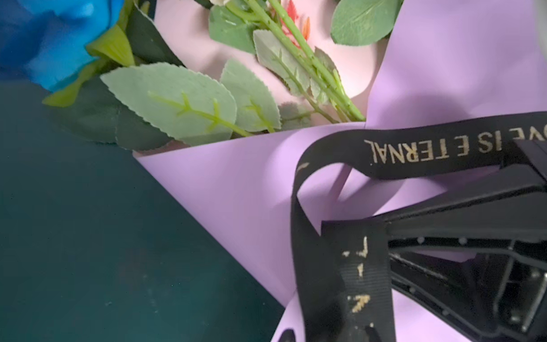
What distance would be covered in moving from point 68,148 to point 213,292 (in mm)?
102

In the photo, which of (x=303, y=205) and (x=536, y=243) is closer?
(x=536, y=243)

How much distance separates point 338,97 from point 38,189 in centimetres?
15.9

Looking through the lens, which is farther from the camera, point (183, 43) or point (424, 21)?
point (183, 43)

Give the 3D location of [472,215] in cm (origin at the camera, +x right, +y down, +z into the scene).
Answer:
(6.8, 1.4, 9.1)

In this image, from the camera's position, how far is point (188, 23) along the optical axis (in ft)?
0.580

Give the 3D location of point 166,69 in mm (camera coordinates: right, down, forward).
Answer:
(-45, -42, 146)

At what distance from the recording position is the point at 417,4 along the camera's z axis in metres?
0.140

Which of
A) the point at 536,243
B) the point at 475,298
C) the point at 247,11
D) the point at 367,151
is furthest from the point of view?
the point at 247,11

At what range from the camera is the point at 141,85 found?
0.146m

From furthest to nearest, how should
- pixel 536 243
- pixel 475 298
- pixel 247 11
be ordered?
1. pixel 247 11
2. pixel 475 298
3. pixel 536 243

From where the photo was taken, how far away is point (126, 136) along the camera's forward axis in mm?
161

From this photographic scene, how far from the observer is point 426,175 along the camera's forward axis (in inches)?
5.33

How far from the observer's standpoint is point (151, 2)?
178 millimetres

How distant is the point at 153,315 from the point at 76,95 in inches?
4.20

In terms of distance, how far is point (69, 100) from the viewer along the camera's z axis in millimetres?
161

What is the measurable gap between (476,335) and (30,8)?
0.210m

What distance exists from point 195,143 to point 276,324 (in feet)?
0.320

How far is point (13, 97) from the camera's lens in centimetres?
18.2

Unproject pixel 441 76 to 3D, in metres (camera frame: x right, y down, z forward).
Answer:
(0.086, -0.045, 0.141)

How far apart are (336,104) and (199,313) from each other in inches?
4.95

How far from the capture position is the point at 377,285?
0.320 feet

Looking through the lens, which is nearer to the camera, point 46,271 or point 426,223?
point 426,223
